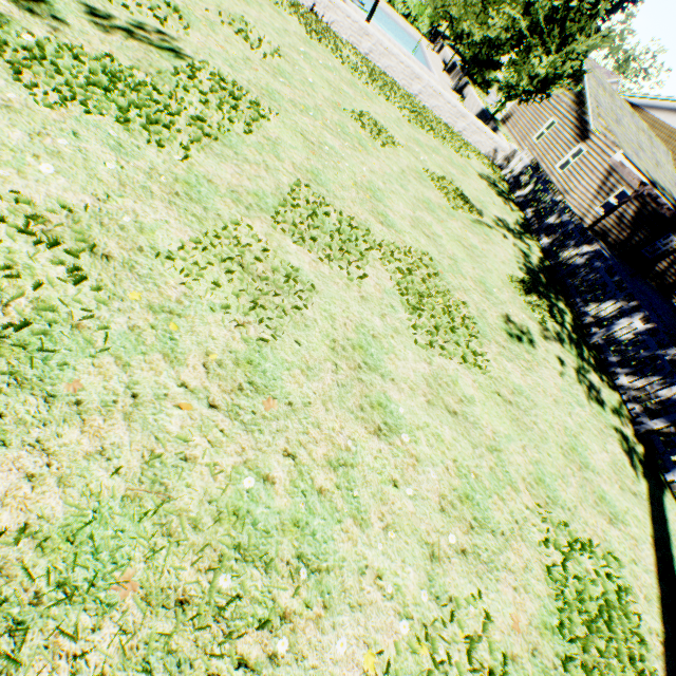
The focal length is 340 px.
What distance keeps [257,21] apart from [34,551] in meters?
11.4

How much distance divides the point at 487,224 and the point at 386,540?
365 inches

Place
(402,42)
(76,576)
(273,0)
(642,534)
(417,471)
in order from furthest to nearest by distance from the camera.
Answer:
(402,42) > (273,0) > (642,534) > (417,471) > (76,576)

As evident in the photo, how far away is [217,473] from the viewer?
7.82 feet

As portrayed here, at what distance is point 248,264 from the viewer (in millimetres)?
3652

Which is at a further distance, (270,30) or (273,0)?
(273,0)

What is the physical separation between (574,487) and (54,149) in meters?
7.25

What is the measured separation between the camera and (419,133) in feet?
37.1

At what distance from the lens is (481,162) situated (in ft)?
47.3

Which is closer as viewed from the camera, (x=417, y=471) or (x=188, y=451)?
(x=188, y=451)

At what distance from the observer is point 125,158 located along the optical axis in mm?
3592

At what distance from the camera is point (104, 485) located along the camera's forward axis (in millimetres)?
2041

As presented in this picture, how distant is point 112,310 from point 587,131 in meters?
26.8

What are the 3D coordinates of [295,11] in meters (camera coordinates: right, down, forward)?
(-1.39, -10.65, 11.02)

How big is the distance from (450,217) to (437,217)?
2.22 ft

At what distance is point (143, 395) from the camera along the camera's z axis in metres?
2.43

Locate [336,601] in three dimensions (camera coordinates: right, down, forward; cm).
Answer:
(-1, 184, 237)

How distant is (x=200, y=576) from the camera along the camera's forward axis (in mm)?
2049

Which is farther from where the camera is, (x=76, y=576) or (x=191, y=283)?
(x=191, y=283)

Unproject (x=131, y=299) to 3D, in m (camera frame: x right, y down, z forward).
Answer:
(-1.68, -0.31, 2.76)

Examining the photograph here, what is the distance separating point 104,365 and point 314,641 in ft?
7.62

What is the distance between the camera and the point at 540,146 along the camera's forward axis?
23.3 metres

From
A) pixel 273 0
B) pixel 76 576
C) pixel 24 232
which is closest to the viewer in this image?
pixel 76 576
